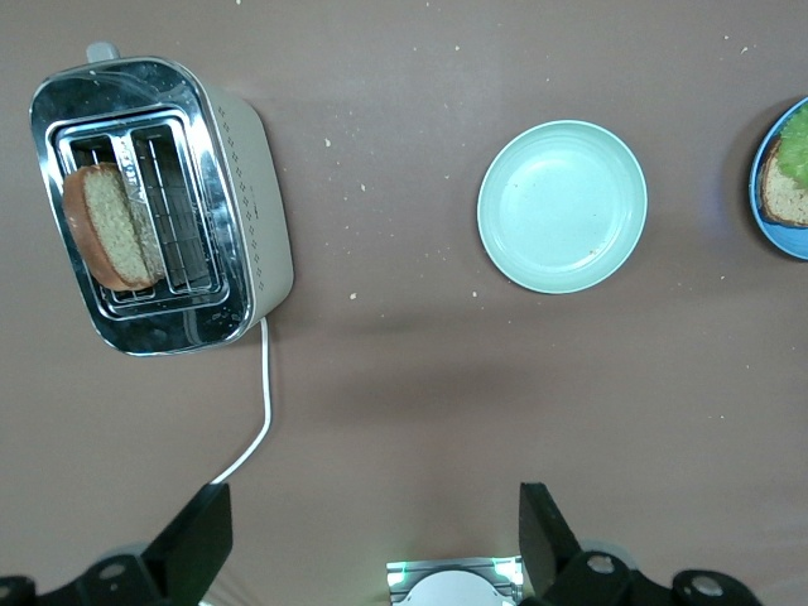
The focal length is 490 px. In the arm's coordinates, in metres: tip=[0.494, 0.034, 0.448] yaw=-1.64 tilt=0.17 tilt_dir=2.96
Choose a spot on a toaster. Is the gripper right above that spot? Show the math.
Toaster: at (186, 144)
Going straight down, the gripper lands at: (406, 266)
Error right in the image ~ -0.174 m
Error up in the image ~ 0.134 m
Image right, in the arm's axes = (cos(yaw), sin(yaw)) = (cos(-1.64), sin(-1.64)) = (-0.069, -0.998)
Image up, in the arm's axes = (-sin(yaw), cos(yaw)) = (0.998, -0.069)
Move = error right * image right + error up * image up = -0.174 * (-0.069, -0.998) + 0.134 * (0.998, -0.069) = (0.146, 0.164) m
Goal = tip + move = (0.494, 0.034) + (0.146, 0.164) = (0.640, 0.198) m
Distance to move = sqrt(0.146**2 + 0.164**2) = 0.220 m
Lined up (within 0.02 m)? 0.220 >= 0.02, so no
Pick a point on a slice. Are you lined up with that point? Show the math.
Slice: at (114, 234)
Going straight down, the gripper lands at: (406, 266)
Error right in the image ~ -0.228 m
Error up in the image ~ 0.065 m
Image right, in the arm's axes = (cos(yaw), sin(yaw)) = (cos(-1.64), sin(-1.64)) = (-0.069, -0.998)
Image up, in the arm's axes = (-sin(yaw), cos(yaw)) = (0.998, -0.069)
Move = error right * image right + error up * image up = -0.228 * (-0.069, -0.998) + 0.065 * (0.998, -0.069) = (0.081, 0.223) m
Goal = tip + move = (0.494, 0.034) + (0.081, 0.223) = (0.575, 0.257) m
Distance to move = sqrt(0.081**2 + 0.223**2) = 0.237 m
Lined up (within 0.02 m)? 0.237 >= 0.02, so no
